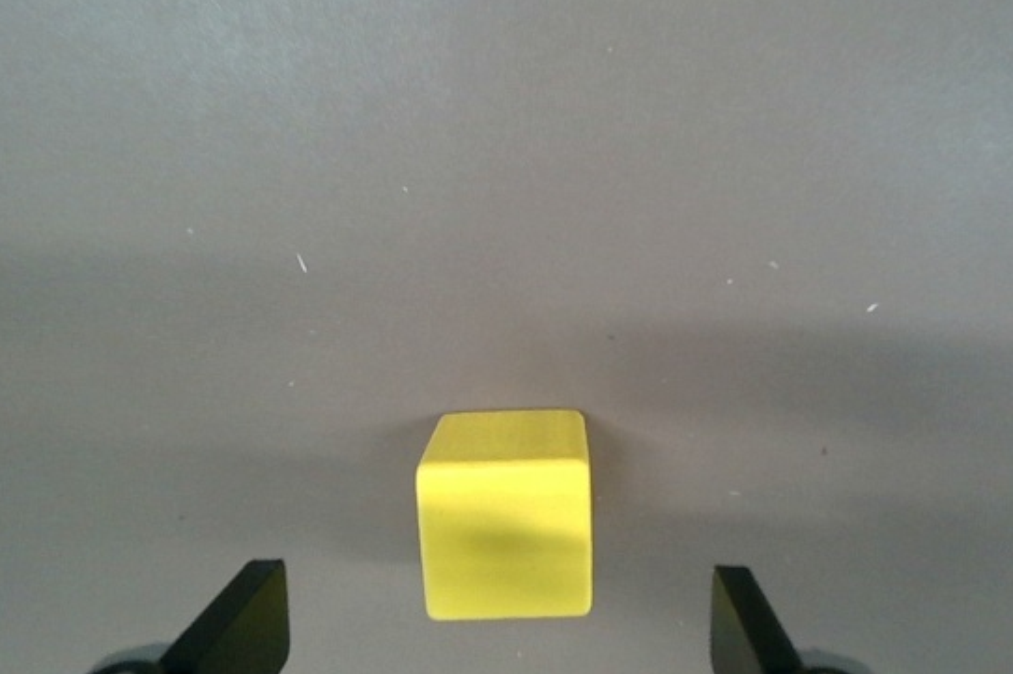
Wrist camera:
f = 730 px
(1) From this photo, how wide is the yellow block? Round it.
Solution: 5 centimetres
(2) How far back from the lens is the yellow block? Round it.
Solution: 20 centimetres
